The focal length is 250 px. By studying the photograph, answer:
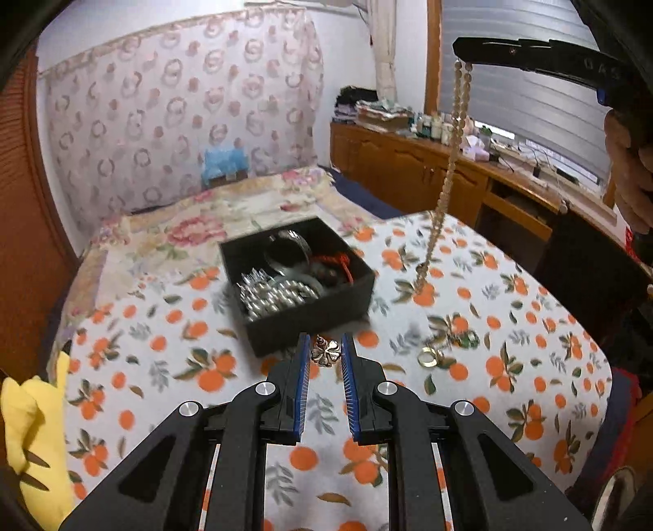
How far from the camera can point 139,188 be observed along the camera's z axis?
1.463 m

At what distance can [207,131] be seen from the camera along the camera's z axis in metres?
1.541

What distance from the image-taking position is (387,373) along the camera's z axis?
216 millimetres

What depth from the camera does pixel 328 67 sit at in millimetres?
1610

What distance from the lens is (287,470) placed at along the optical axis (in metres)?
0.149

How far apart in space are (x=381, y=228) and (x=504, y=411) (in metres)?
0.321

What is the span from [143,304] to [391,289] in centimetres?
32.1

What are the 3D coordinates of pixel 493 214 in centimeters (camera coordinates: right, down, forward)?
(98.7, -37.6, 121.0)

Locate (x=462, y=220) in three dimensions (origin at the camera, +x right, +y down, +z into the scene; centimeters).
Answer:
(77.9, -32.9, 126.0)

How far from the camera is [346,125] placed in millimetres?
1836

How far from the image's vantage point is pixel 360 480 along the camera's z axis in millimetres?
143

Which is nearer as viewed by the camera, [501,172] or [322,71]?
[501,172]

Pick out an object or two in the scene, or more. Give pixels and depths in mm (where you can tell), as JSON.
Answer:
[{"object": "flower charm", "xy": [325, 351], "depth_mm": 125}, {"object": "black box", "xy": [300, 282], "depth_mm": 277}, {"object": "bead necklace", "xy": [447, 179]}]

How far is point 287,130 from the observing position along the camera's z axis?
5.977 ft

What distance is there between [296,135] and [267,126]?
10.55 inches

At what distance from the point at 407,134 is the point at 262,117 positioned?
3.718ft

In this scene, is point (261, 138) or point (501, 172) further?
point (261, 138)

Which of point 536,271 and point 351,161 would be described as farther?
point 351,161
